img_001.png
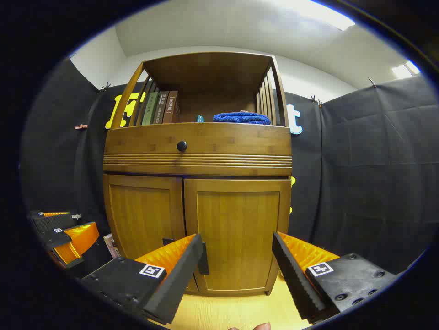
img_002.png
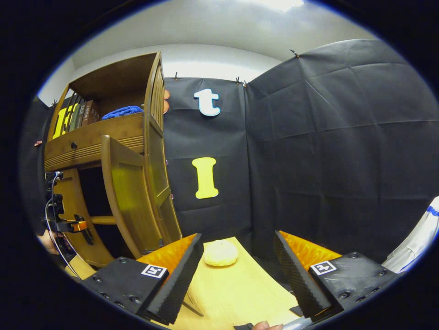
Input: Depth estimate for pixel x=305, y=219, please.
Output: 68.0 centimetres
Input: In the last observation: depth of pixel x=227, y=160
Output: 113.6 centimetres
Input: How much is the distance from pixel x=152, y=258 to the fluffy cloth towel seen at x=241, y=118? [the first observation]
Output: 47.7 centimetres
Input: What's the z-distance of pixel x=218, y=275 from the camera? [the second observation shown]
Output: 48.3 centimetres
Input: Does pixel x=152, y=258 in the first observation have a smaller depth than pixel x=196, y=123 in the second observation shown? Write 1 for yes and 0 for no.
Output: 1
